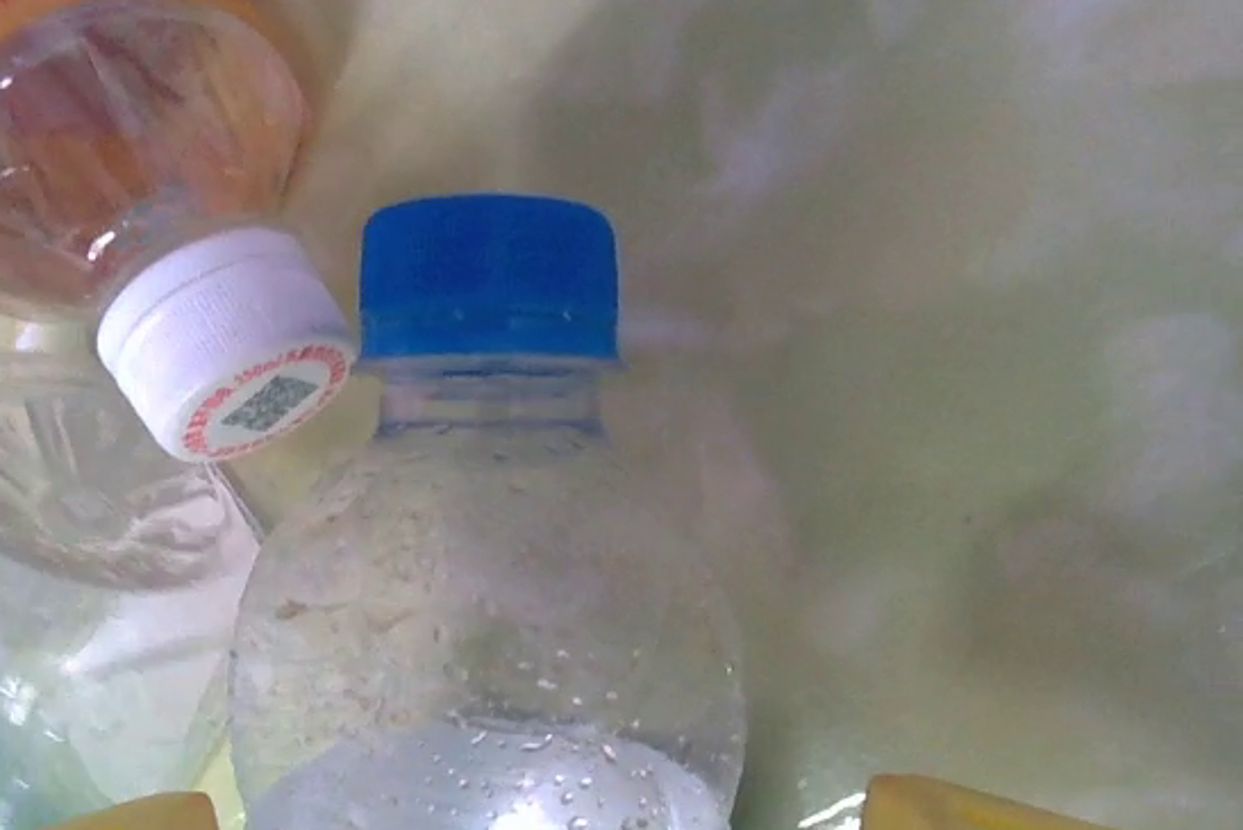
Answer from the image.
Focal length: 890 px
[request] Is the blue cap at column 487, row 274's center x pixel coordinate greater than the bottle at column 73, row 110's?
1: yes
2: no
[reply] 1
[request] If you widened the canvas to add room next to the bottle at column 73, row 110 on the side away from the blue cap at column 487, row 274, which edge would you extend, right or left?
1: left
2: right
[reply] 1
